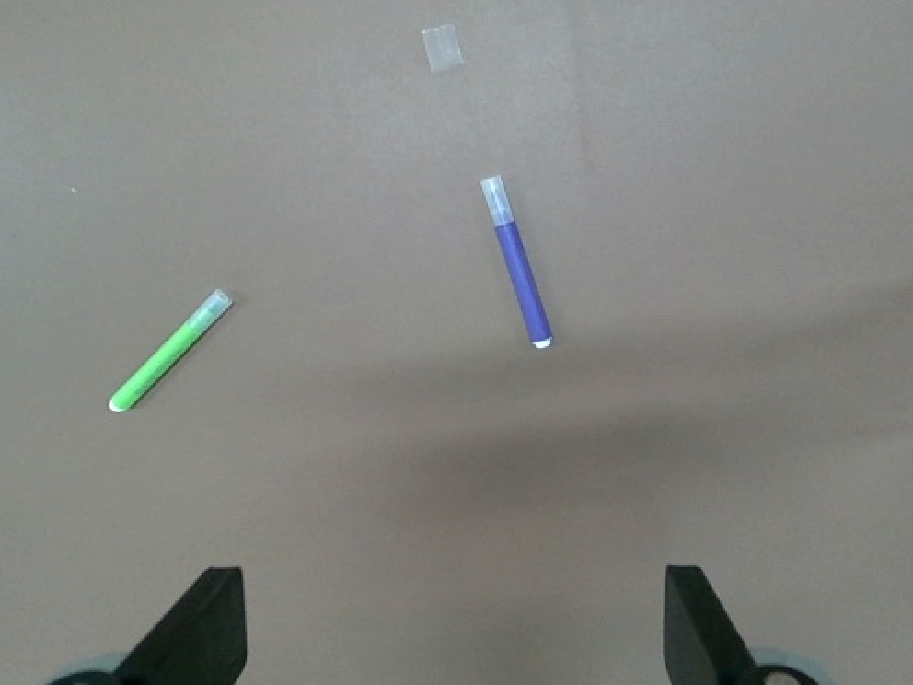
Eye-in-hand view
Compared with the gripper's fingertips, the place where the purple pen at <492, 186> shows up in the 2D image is higher.
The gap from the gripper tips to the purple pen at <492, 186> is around 15.4 inches.
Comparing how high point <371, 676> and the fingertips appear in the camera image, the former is lower.
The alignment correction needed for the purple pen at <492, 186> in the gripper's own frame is 0.1 inches right and 4.8 inches up.
